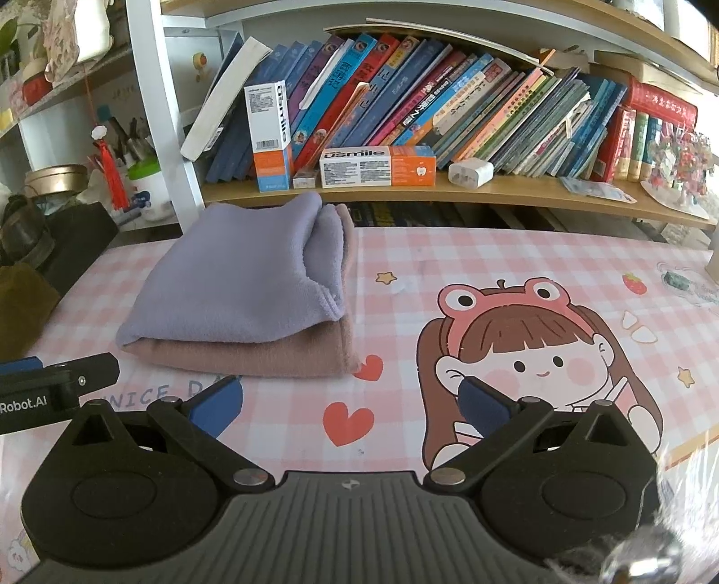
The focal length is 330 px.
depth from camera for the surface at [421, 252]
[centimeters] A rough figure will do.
about 35 cm
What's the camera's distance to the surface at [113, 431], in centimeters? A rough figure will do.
about 6 cm
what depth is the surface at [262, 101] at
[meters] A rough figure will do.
about 0.34 m
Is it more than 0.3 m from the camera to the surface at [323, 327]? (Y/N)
N
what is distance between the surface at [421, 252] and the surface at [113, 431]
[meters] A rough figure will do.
about 0.33 m
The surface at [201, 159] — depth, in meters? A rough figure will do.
about 0.42 m
